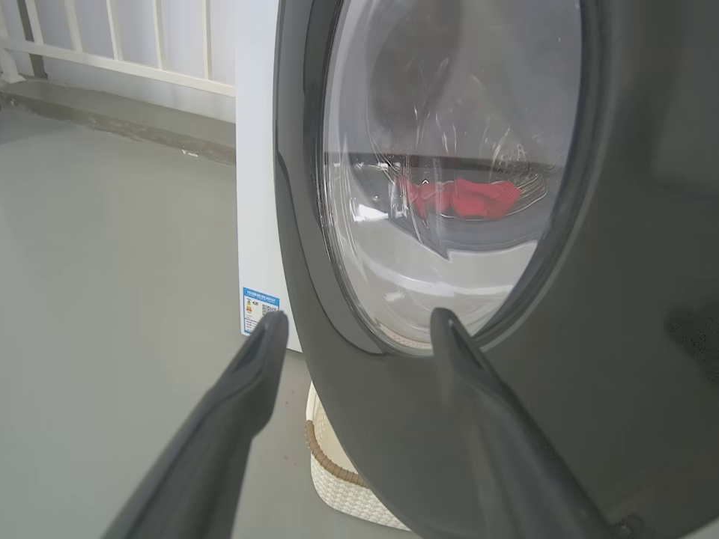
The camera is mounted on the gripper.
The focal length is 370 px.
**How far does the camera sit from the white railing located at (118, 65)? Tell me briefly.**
Roughly 119.4 centimeters from the viewpoint.

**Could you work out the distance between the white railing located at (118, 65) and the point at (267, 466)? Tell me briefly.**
I'd say 134.0 centimeters.

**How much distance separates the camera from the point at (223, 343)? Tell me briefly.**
Estimated at 71.7 centimeters.

